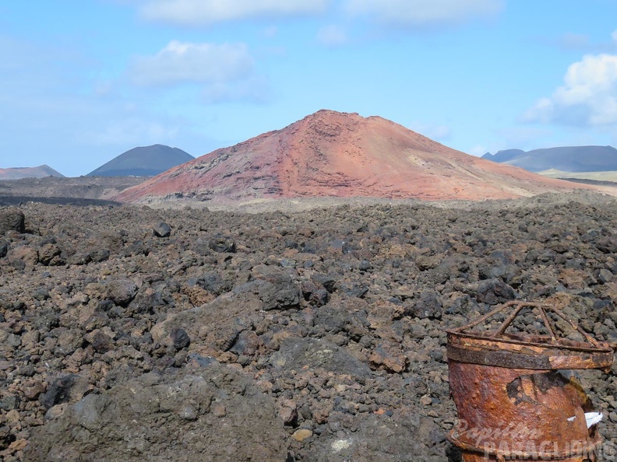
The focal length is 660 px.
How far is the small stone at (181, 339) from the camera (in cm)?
584.0
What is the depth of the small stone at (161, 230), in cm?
1050.0
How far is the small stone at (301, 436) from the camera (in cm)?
455.5
